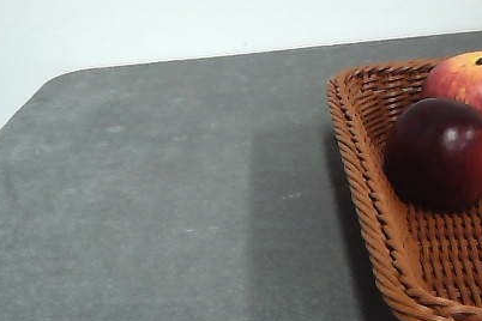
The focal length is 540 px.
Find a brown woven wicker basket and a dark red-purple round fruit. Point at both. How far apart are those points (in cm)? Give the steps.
Brown woven wicker basket: at (471, 278), depth ≈ 28.9 cm
Dark red-purple round fruit: at (443, 150), depth ≈ 31.3 cm
Gap in the image plane ≈ 7.1 cm
Depth gap = 31.3 - 28.9 = 2.4 cm
Straight-line distance = sqrt(gap in the image plane^2 + depth gap^2) = sqrt(7.1^2 + 2.4^2) = 7.5 cm
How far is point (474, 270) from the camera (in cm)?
29.5
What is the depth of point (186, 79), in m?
0.66
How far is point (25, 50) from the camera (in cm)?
73.1
